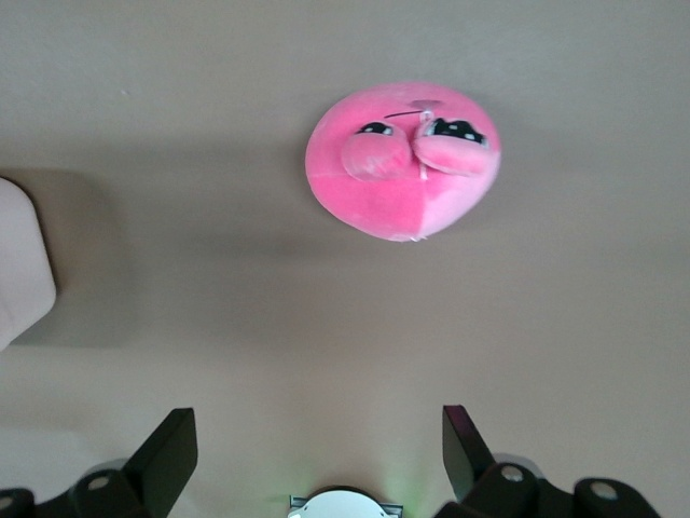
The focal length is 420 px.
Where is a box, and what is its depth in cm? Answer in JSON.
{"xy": [23, 271], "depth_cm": 49.7}
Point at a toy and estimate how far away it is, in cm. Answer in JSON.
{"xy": [401, 161], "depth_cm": 30.7}
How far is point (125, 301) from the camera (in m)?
0.575
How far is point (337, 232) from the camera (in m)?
0.516
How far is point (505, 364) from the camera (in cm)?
56.6
